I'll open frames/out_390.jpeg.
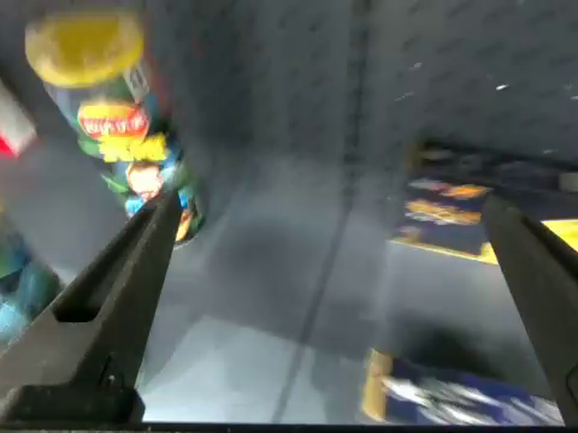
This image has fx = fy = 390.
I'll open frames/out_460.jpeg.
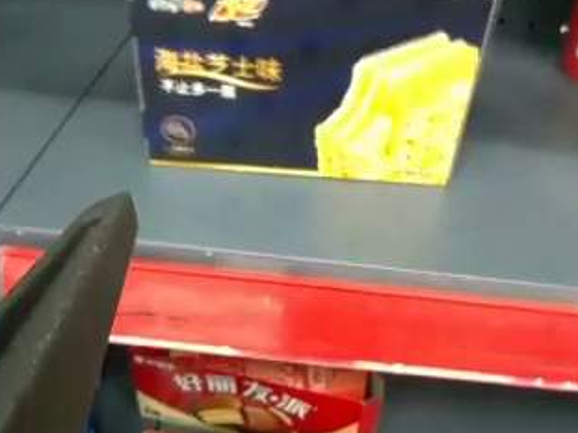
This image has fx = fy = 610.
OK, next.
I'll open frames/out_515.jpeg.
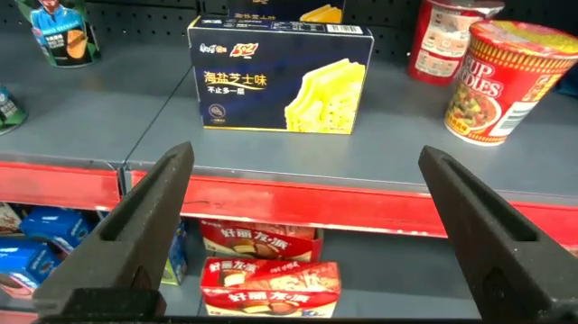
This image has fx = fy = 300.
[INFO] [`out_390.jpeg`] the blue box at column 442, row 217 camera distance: 33 centimeters
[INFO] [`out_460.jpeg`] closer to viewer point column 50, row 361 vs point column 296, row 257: point column 50, row 361
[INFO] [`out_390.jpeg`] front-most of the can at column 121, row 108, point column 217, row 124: the can at column 121, row 108
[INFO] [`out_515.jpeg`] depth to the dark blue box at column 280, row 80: 27 centimeters
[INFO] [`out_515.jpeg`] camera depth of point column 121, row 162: 27 centimeters
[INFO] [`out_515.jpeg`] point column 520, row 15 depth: 42 centimeters
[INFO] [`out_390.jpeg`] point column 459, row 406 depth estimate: 21 centimeters
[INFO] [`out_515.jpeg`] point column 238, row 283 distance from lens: 50 centimeters
